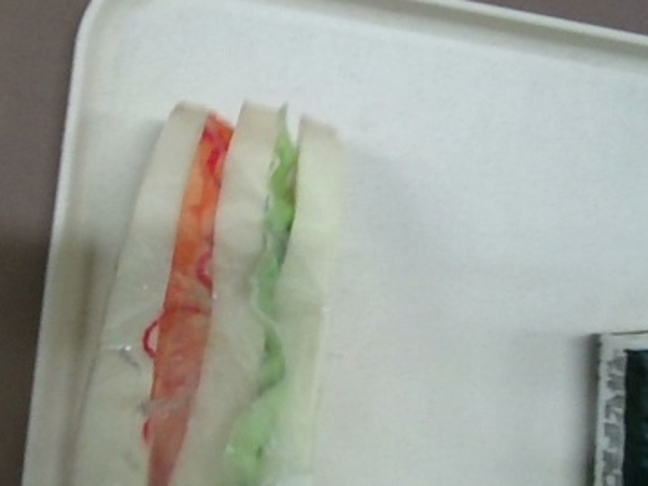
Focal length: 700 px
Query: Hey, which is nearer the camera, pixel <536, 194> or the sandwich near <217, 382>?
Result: The sandwich near <217, 382>.
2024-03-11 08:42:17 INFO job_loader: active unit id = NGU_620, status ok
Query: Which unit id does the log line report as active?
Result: NGU_620
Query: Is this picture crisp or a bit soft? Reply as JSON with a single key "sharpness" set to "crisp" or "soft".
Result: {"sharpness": "soft"}
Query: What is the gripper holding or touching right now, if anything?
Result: No gripper is visible in the photo, and nothing is seen being held.
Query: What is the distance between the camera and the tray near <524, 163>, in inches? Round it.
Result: About 10 inches.
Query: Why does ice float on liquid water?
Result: Ice floats because it is less dense than liquid water.
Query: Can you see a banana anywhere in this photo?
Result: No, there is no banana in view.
